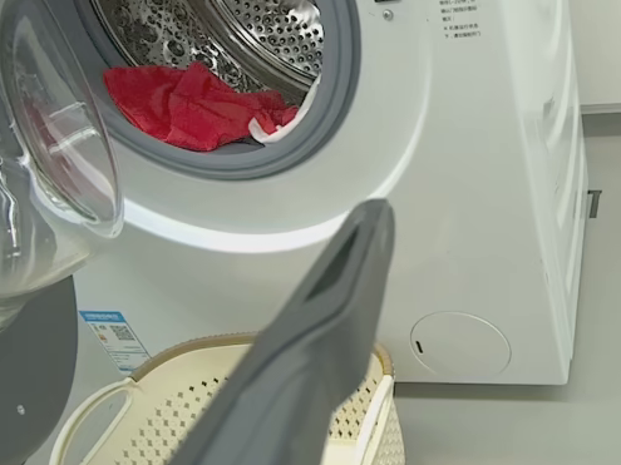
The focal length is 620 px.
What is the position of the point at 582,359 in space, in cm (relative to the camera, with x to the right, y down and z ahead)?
(30.5, 14.8, 66.4)

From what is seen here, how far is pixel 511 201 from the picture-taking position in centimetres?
51.6

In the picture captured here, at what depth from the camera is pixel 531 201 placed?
0.508 meters

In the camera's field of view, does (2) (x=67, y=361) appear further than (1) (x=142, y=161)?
No

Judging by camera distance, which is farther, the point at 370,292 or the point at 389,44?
the point at 389,44

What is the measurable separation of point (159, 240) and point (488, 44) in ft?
1.347

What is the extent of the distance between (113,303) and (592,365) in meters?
0.558

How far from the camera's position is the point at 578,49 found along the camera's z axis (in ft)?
3.113

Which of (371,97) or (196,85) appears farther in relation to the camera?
(196,85)

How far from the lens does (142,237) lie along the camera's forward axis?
71.6 centimetres

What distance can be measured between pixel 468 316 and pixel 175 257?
0.316 m

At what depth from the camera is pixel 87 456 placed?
0.631 metres

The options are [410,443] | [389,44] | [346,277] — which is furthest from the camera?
[410,443]

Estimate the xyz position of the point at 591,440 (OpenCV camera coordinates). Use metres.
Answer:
(0.271, 0.209, 0.572)

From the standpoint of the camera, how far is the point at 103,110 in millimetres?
655

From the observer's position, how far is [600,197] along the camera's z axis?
915 mm

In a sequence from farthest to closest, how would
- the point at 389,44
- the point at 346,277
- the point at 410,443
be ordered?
the point at 410,443
the point at 389,44
the point at 346,277

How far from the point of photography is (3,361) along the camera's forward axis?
45.5 cm

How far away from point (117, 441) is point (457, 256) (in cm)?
36.9

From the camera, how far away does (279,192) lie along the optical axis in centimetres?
63.5

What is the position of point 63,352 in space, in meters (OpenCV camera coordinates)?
(-0.178, 0.089, 0.530)

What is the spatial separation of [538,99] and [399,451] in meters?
0.349

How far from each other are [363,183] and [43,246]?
25.8cm
